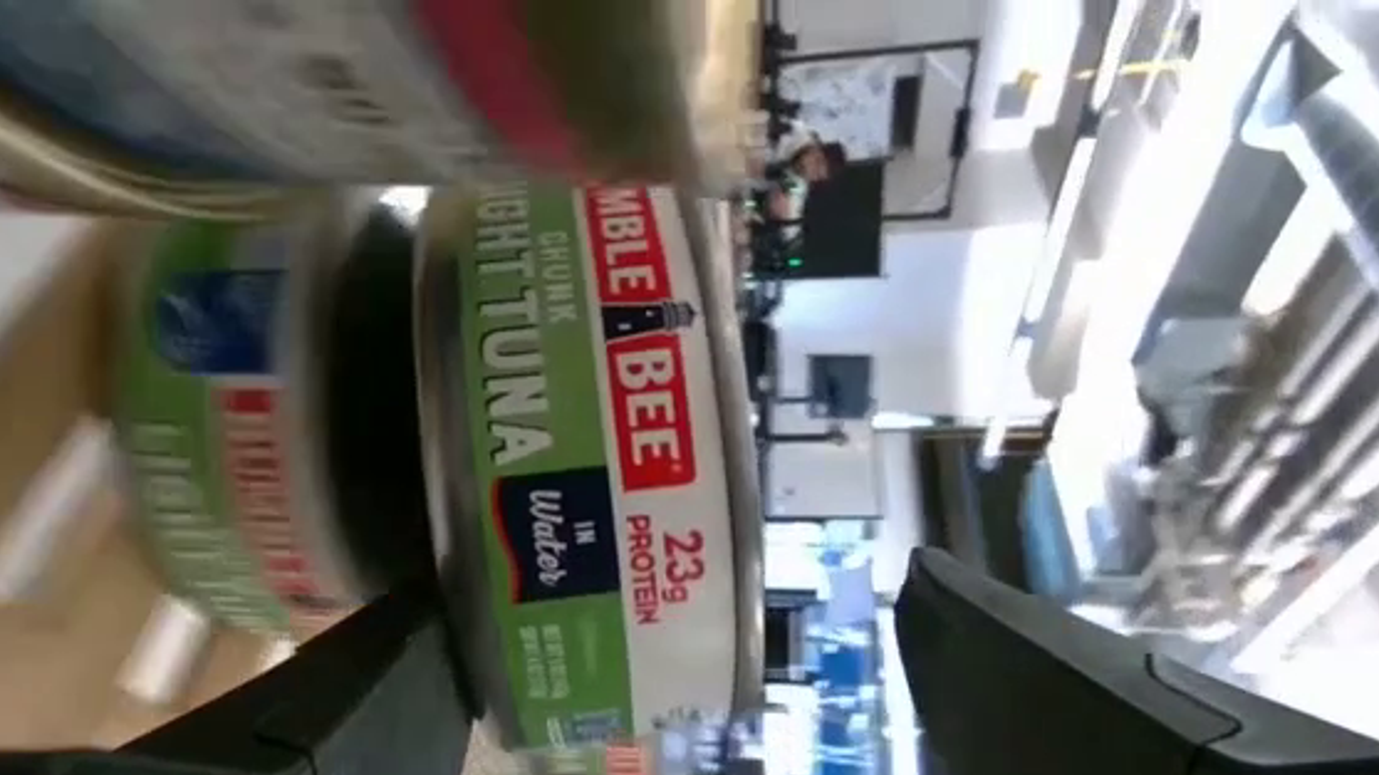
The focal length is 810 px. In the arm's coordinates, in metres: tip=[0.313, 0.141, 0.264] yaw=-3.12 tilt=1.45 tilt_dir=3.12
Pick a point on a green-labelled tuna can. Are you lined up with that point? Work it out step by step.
Green-labelled tuna can: at (583, 471)
Spot straight below the gripper: (96, 556)
Gap right in the image ≈ -0.017 m (as if seen from straight overhead; perspective puts the point's pixel right of the landing spot)
Gap up in the image ≈ 0.025 m
Image right, in the arm's axes = (cos(yaw), sin(yaw)) = (cos(-3.12), sin(-3.12)) = (-1.000, -0.022)
Image up, in the arm's axes = (-sin(yaw), cos(yaw)) = (0.022, -1.000)
Move = gap right × image right + gap up × image up = -0.017 × (-1.000, -0.022) + 0.025 × (0.022, -1.000) = (0.018, -0.025) m
Goal = tip + move = (0.313, 0.141) + (0.018, -0.025) = (0.331, 0.116) m
Distance to move = √(0.018² + (-0.025)²) = 0.031 m
Lined up (within 0.02 m)? 0.031 ≥ 0.02, so no
